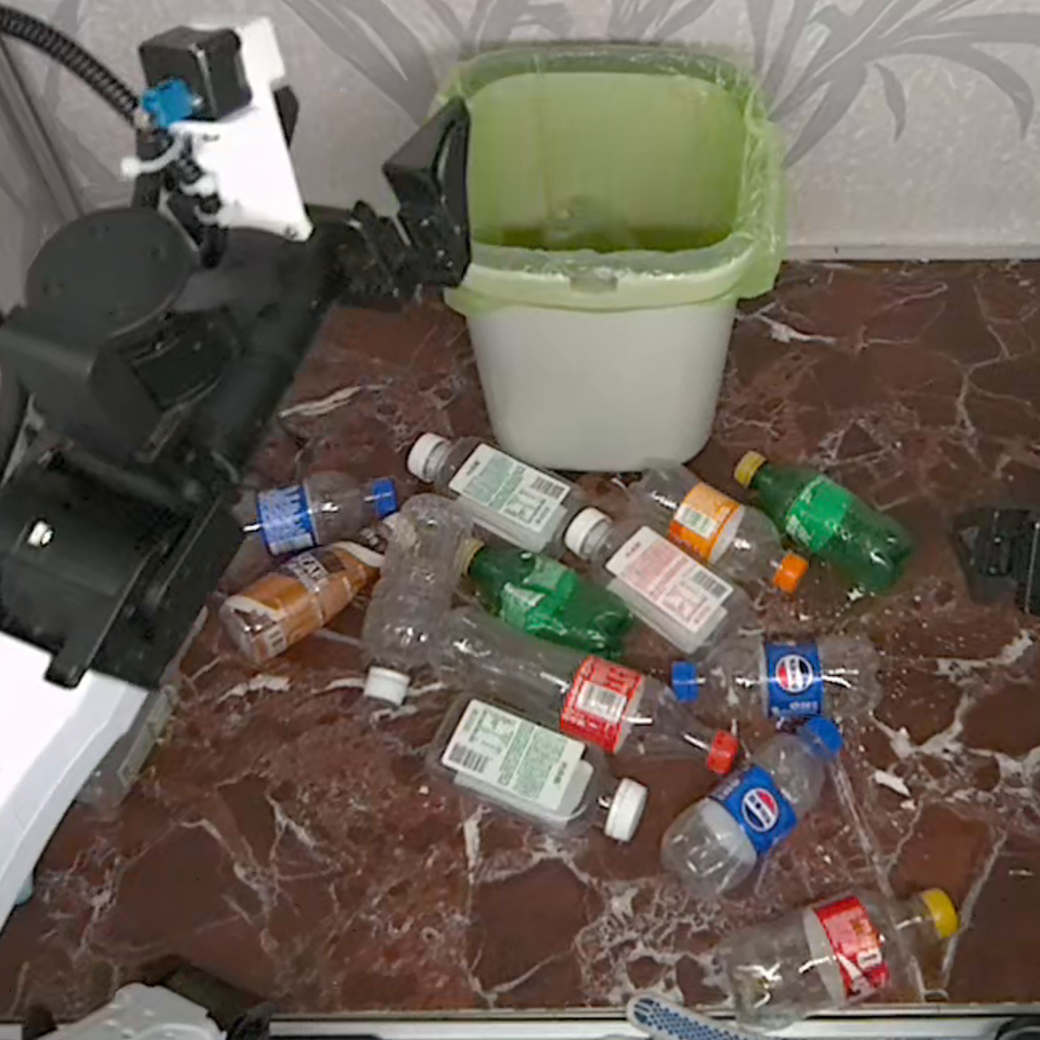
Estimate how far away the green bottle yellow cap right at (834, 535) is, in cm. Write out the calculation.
Opposite edges: (758, 496), (909, 574)
Physical size: about 13.8 cm
Size in pixels = sqrt((909 - 758)^2 + (574 - 496)^2) = 170 px
Focal length: about 1180 px
Distance = focal length * physical size / size in pixels = 1180 * 13.8 / 170 = 95.8 cm
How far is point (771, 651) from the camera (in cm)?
89.2
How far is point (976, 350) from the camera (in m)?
1.172
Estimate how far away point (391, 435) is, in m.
1.105
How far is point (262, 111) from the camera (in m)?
0.476
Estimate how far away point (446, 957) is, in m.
0.811
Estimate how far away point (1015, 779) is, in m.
0.891
